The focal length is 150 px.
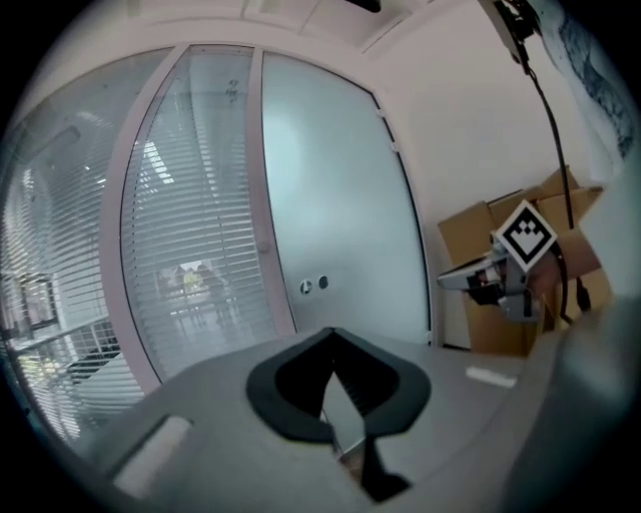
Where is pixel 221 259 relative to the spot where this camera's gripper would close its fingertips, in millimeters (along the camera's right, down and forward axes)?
(-263, -42, 220)

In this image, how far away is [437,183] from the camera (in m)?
0.848

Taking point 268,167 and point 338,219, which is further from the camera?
point 338,219

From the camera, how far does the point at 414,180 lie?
0.845 meters

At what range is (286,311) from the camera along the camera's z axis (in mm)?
393

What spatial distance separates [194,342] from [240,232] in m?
0.305

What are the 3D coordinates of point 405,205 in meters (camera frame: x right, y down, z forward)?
(0.461, -0.279, 0.786)

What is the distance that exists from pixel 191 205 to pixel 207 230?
3.14 inches

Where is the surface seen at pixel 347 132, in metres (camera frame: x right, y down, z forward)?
(0.108, -0.595, 0.615)

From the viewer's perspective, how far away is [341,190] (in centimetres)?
55.5

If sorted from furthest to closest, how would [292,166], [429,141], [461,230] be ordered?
[429,141] → [461,230] → [292,166]

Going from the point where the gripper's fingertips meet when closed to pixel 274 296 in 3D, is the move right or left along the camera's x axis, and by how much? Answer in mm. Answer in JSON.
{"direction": "left", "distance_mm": 142}

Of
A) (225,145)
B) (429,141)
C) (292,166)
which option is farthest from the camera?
(429,141)

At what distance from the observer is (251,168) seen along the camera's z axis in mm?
375

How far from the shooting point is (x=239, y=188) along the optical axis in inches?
14.16

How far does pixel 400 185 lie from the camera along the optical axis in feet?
2.579

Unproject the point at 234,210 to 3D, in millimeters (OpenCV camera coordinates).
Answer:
(-236, -114, 352)

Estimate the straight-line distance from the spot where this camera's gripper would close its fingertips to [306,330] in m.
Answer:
0.377

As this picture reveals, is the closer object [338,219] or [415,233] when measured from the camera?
[338,219]

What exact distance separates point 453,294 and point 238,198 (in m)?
1.350

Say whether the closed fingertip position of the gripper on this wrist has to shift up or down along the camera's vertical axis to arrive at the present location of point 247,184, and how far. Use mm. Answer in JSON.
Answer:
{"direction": "up", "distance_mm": 247}

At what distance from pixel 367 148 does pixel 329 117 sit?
0.247 m

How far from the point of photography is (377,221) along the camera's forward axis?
643 millimetres

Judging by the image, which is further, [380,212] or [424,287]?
[424,287]

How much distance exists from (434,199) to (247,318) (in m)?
1.238

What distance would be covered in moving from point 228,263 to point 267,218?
6.09 inches

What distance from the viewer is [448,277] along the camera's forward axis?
0.208 metres
